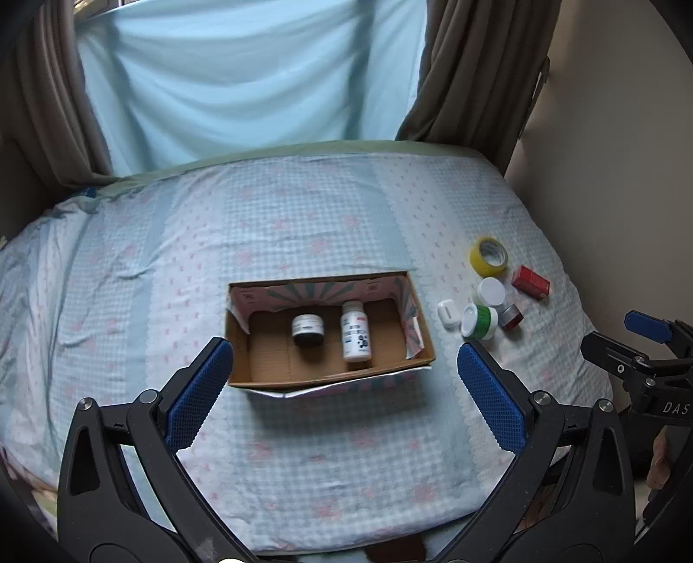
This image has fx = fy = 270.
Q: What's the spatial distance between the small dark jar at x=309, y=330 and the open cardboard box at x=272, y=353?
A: about 8.7 centimeters
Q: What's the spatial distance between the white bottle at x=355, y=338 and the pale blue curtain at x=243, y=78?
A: about 91.4 centimeters
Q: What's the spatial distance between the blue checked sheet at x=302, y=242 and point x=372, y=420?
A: about 39.4 centimeters
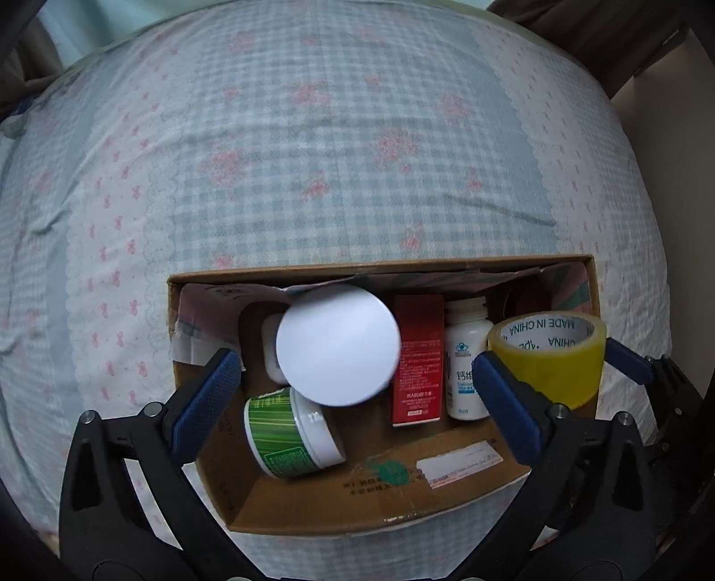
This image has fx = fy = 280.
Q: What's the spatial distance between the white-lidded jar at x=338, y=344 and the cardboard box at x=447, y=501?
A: about 13.8 centimeters
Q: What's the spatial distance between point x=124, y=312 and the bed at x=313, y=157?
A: about 24.2 centimeters
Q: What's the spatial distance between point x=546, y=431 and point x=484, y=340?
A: about 15.1 centimeters
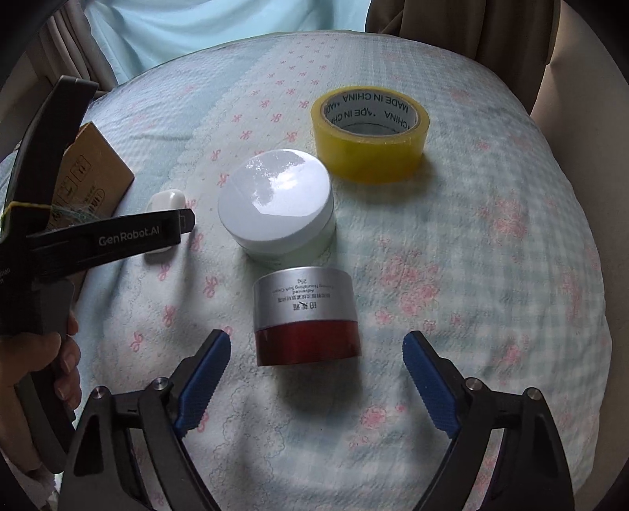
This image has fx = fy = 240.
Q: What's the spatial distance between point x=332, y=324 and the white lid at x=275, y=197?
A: about 7.4 centimeters
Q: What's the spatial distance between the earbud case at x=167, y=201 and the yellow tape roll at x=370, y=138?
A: about 16.6 centimeters
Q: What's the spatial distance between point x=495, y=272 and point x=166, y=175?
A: about 30.6 centimeters
